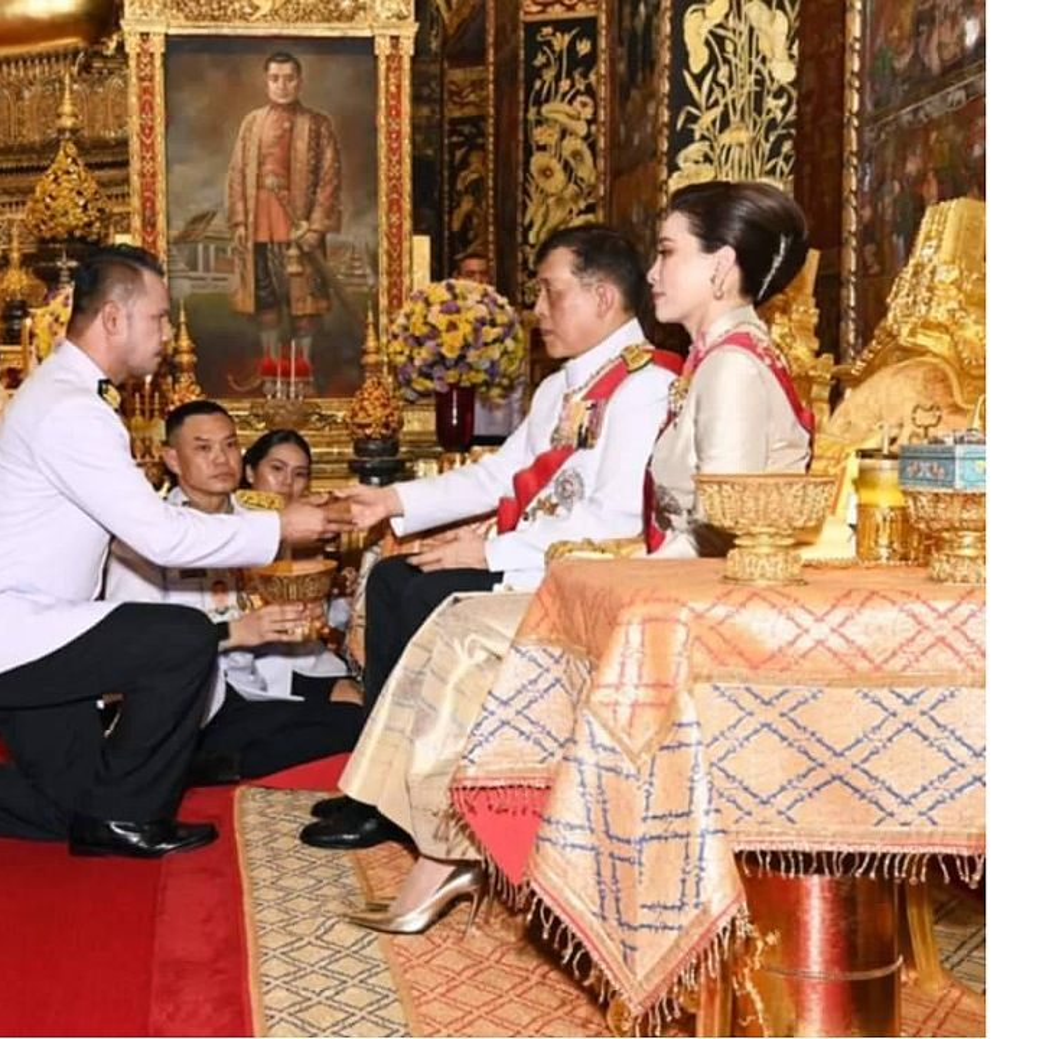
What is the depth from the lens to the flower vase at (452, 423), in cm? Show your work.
Opposite edges: (456, 386), (453, 452)
Actual size across the line of sight ≈ 25.3 cm
Size in the image = √((456 − 453)² + (452 − 386)²) = 66 px
Focal length ≈ 1520 px
Distance = focal length × actual size ÷ size in the image = 1520 × 25.3 ÷ 66 = 582.7 cm
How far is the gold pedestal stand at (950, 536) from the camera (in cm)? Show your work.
Opposite edges: (945, 490), (945, 583)
Actual size across the line of sight ≈ 12.9 cm
Size in the image = 583 − 490 = 93 px
Distance = focal length × actual size ÷ size in the image = 1520 × 12.9 ÷ 93 = 210.8 cm
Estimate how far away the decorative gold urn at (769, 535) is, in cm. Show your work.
Opposite edges: (696, 488), (839, 488)
Actual size across the line of sight ≈ 20.2 cm
Size in the image = 839 − 696 = 143 px
Distance = focal length × actual size ÷ size in the image = 1520 × 20.2 ÷ 143 = 214.7 cm
